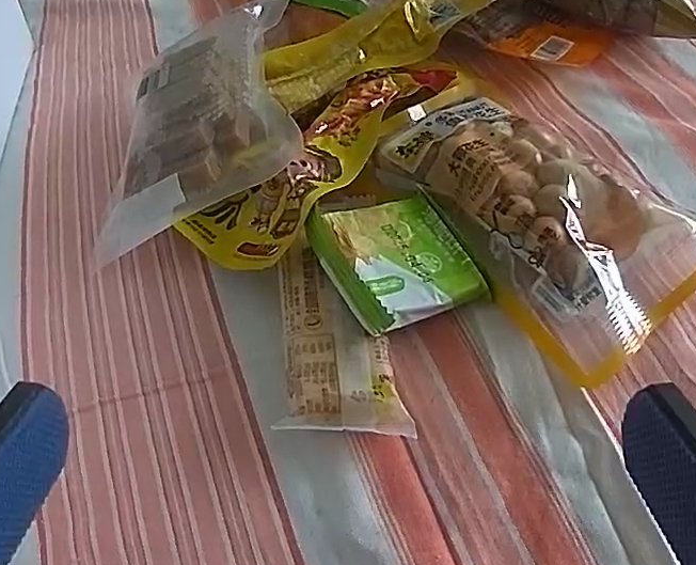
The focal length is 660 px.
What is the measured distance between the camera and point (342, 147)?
0.28 meters

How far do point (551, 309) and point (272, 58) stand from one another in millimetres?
188

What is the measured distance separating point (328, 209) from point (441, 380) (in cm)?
7.7

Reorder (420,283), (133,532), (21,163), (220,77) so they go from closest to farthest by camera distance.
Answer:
(133,532), (420,283), (220,77), (21,163)

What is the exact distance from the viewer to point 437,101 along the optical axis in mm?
292

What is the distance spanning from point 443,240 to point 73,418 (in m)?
0.15

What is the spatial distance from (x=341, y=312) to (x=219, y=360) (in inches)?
1.92

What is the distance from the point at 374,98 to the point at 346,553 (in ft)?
0.65

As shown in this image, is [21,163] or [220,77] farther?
[21,163]

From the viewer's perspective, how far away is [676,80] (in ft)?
1.03

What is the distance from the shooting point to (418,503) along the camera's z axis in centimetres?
19.4

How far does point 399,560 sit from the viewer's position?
183mm

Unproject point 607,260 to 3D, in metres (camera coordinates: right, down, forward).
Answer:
(0.093, -0.006, 0.225)

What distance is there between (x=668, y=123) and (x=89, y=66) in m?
0.34

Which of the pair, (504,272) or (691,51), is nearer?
(504,272)

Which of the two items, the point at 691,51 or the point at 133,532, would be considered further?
the point at 691,51

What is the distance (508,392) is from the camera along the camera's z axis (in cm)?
21.5

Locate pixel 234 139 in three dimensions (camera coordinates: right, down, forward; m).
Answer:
(-0.045, -0.056, 0.255)

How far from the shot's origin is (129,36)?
15.53 inches

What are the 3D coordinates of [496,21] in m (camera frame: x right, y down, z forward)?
(0.081, -0.138, 0.326)

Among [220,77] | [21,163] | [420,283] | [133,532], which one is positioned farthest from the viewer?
[21,163]

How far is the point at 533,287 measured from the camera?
0.22 m

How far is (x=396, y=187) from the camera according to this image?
0.27 metres
